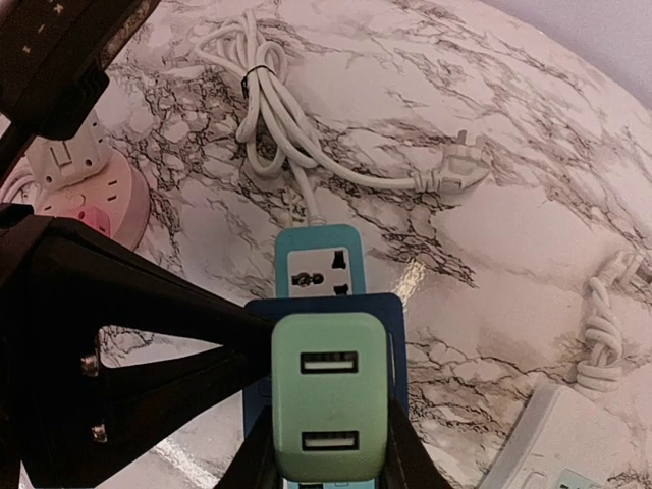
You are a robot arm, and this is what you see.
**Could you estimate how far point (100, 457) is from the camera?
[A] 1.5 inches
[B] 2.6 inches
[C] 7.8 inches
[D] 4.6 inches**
B

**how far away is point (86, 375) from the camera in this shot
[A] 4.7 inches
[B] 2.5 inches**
B

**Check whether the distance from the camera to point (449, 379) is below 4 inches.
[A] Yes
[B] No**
B

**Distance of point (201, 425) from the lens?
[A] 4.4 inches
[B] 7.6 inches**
B

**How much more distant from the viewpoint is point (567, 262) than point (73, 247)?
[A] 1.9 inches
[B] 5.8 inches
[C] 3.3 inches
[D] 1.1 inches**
B

